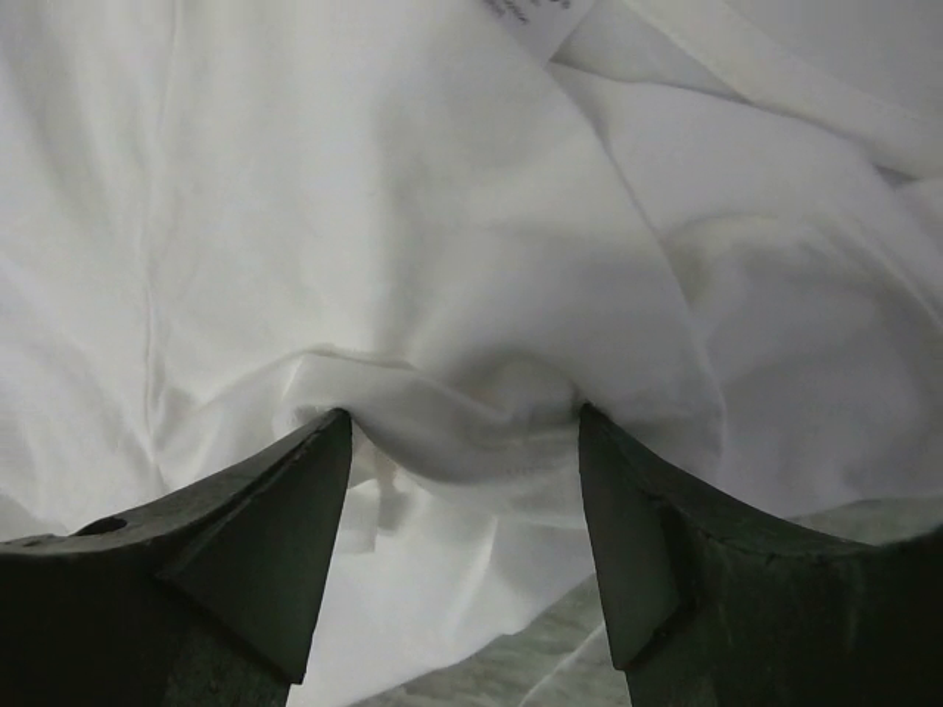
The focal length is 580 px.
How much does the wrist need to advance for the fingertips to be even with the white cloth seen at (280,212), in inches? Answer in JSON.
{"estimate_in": 1.5}
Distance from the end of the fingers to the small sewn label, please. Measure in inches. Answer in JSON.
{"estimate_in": 3.6}
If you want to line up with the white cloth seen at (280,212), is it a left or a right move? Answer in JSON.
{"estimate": "left"}
